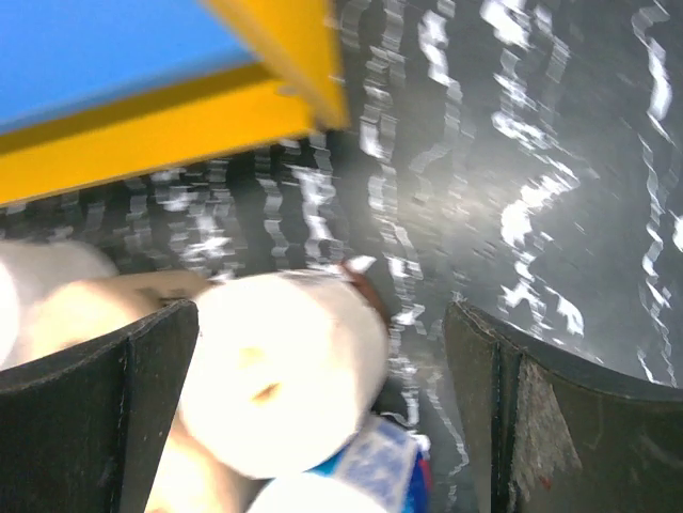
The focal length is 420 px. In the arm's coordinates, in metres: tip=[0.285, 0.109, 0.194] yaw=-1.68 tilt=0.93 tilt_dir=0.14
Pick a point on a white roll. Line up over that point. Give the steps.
White roll: at (34, 269)
Spot straight below the gripper: (398, 283)
Gap right in the picture ~ -0.285 m
Gap up in the picture ~ 0.009 m
Picture right, in the arm's axes = (cos(yaw), sin(yaw)) = (cos(-1.68), sin(-1.68)) = (-0.109, -0.994)
Picture up, in the arm's axes = (-sin(yaw), cos(yaw)) = (0.994, -0.109)
Move = gap right * picture right + gap up * picture up = -0.285 * (-0.109, -0.994) + 0.009 * (0.994, -0.109) = (0.040, 0.282) m
Target = tip + move = (0.285, 0.109) + (0.040, 0.282) = (0.325, 0.391) m
Length of the move = sqrt(0.040**2 + 0.282**2) = 0.285 m
Lined up before moving (within 0.02 m)? 0.285 >= 0.02, so no
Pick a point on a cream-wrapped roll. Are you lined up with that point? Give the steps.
Cream-wrapped roll: at (288, 373)
Spot straight below the gripper: (398, 283)
Gap right in the picture ~ -0.041 m
Gap up in the picture ~ -0.044 m
Picture right, in the arm's axes = (cos(yaw), sin(yaw)) = (cos(-1.68), sin(-1.68)) = (-0.109, -0.994)
Picture up, in the arm's axes = (-sin(yaw), cos(yaw)) = (0.994, -0.109)
Move = gap right * picture right + gap up * picture up = -0.041 * (-0.109, -0.994) + (-0.044) * (0.994, -0.109) = (-0.039, 0.046) m
Target = tip + move = (0.285, 0.109) + (-0.039, 0.046) = (0.246, 0.155) m
Length of the move = sqrt((-0.039)**2 + 0.046**2) = 0.060 m
Lined up (within 0.02 m)? 0.060 >= 0.02, so no
